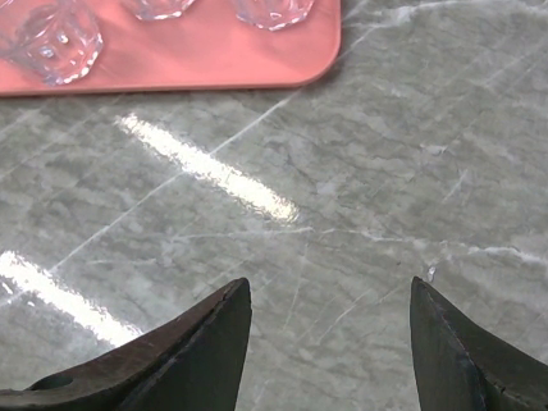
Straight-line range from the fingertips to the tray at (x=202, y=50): 27cm.
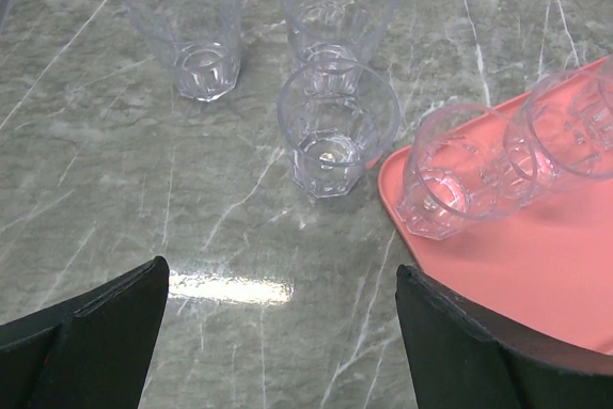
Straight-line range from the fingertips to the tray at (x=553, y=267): 30cm.
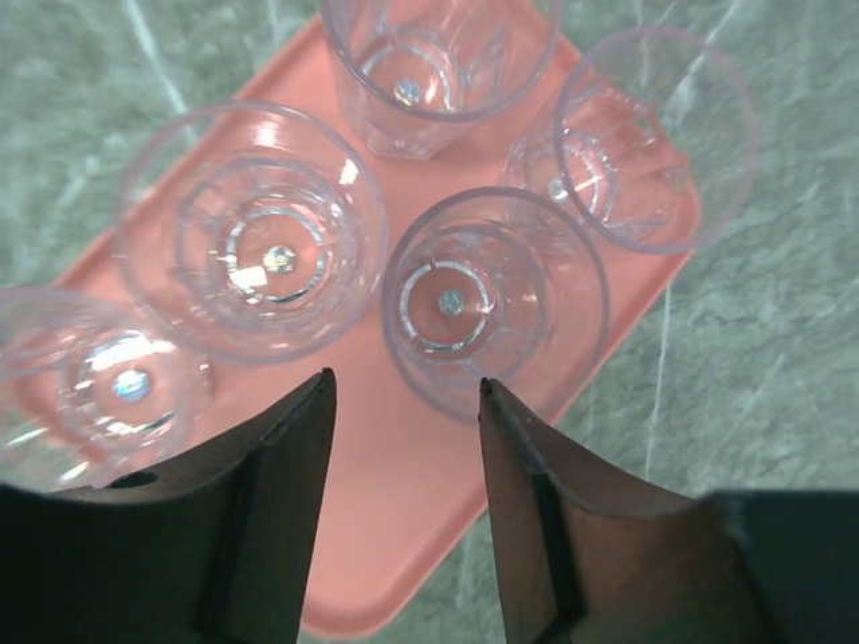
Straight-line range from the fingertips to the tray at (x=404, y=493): 14cm.
